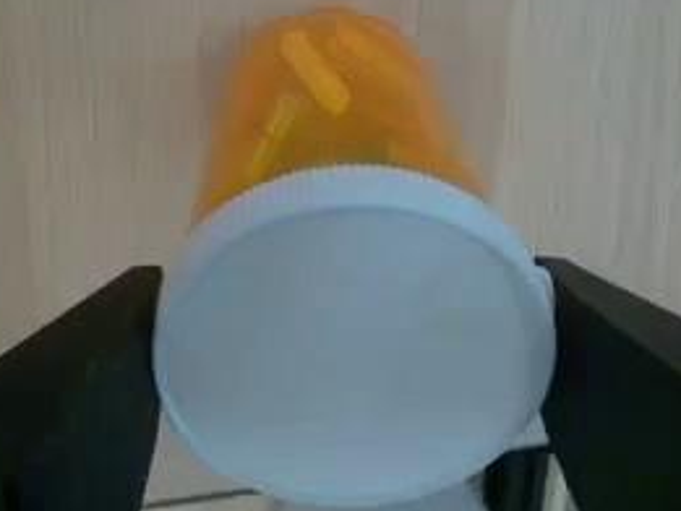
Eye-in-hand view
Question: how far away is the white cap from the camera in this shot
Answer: I'd say 90 mm.

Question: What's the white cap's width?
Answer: Close to 43 mm.

